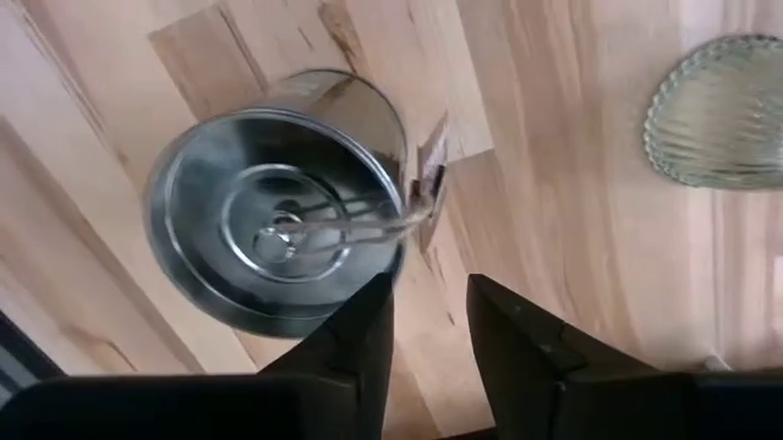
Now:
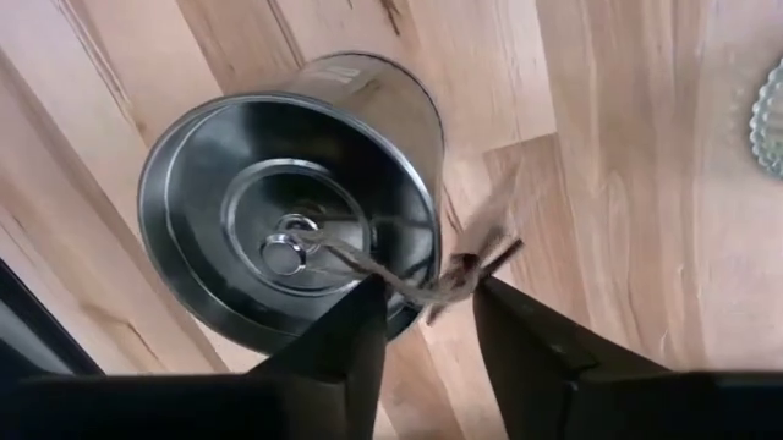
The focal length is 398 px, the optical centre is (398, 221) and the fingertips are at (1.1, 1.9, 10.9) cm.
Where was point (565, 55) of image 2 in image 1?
[495, 84]
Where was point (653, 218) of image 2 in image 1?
[579, 217]
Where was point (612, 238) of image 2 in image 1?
[547, 236]
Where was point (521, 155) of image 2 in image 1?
[466, 170]
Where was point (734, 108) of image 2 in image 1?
[631, 125]
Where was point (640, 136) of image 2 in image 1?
[561, 149]
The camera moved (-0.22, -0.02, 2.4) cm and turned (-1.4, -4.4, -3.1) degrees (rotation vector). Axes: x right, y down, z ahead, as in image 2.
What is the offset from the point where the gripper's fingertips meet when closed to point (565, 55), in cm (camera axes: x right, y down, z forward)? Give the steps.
In image 1: (495, 84)
Lens distortion: small
Without the rotation = (495, 84) rotated by (1.4, 4.4, 3.1) degrees = (537, 76)
Parallax in x = 537 - 565 = -28 px
Pixels from centre = 537 - 398 = 139 px
Depth = (focal length * move right - pixels from centre * move ahead) / parallax = (398 * (-0.22) - 139 * 2.4) / (-28) = (-87.56 - 333.6) / (-28) = -421.16 / (-28) = 15.0 cm
Right of the camera = (x - centre x) * depth / focal length = (565 - 398) * 15.0 / 398 = 6.3 cm
Down from the camera = (y - centre y) * depth / focal length = (55 - 221) * 15.0 / 398 = -6.3 cm
Offset = (right, down, depth) - fingertips = (6.3, -6.3, 15.0) - (1.1, 1.9, 10.9) = (5.2, -8.2, 4.1) cm
Would closing now pinch that exact spot? no
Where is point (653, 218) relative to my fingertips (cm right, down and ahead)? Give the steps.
In image 1: (579, 217)
Lens distortion: small
Without the rotation = (579, 217) rotated by (1.4, 4.4, 3.1) degrees = (618, 218)
Parallax in x = 618 - 653 = -35 px
Pixels from centre = 618 - 398 = 220 px
Depth = (focal length * move right - pixels from centre * move ahead) / parallax = (398 * (-0.22) - 220 * 2.4) / (-35) = (-87.56 - 528) / (-35) = -615.56 / (-35) = 17.6 cm
Right of the camera = (x - centre x) * depth / focal length = (653 - 398) * 17.6 / 398 = 11.3 cm
Down from the camera = (y - centre y) * depth / focal length = (218 - 221) * 17.6 / 398 = -0.1 cm
Offset = (right, down, depth) - fingertips = (11.3, -0.1, 17.6) - (1.1, 1.9, 10.9) = (10.2, -2.0, 6.7) cm
Would closing now pinch that exact spot? no
